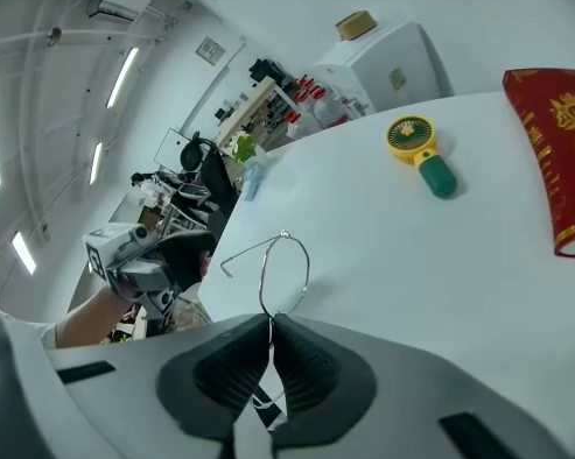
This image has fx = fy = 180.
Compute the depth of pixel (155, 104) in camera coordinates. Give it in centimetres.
It's roughly 327.7 centimetres from the lens.
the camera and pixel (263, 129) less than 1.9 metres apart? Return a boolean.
false
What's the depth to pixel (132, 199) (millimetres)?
Close to 4341 millimetres.
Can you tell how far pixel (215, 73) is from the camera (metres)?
Roughly 3.257 metres.
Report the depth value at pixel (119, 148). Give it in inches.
Close to 143.8 inches.
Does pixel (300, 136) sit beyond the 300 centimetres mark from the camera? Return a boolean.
false
